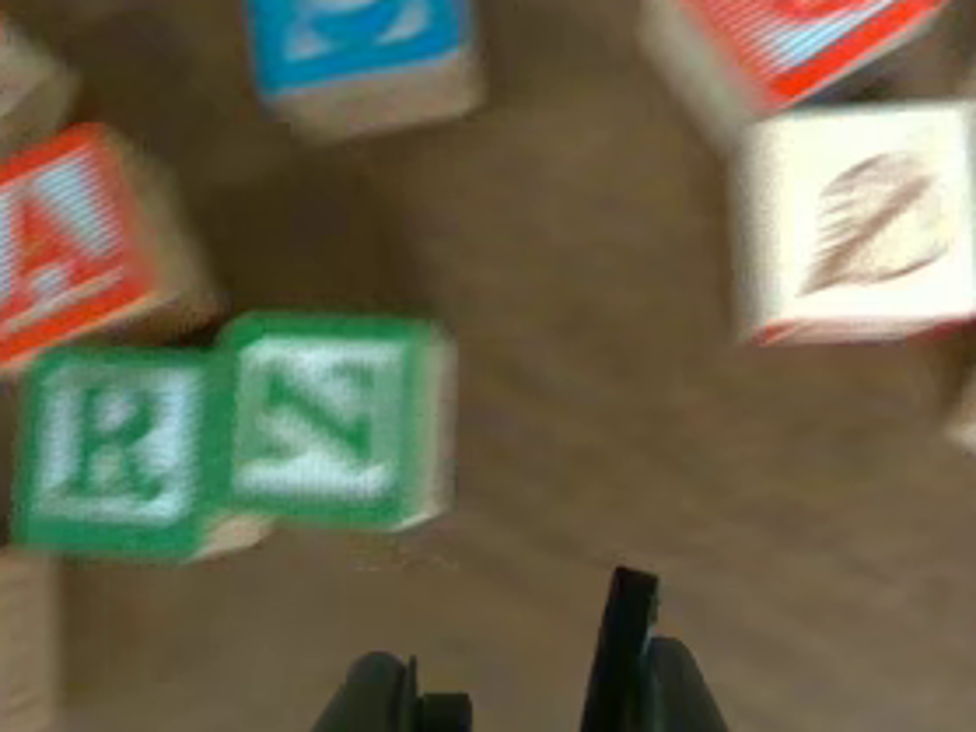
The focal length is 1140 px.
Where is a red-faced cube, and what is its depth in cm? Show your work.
Location: (57, 232)
Edges: (23, 155), (101, 338)
Span in pixels = sqrt((101 - 23)^2 + (338 - 155)^2) = 199 px
Physical span ≈ 3.2 cm
Depth = focal length * physical span / span in pixels = 1140 * 3.2 / 199 = 18.3 cm
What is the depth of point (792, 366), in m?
0.187
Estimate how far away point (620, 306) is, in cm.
19.1
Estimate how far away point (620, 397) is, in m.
0.190
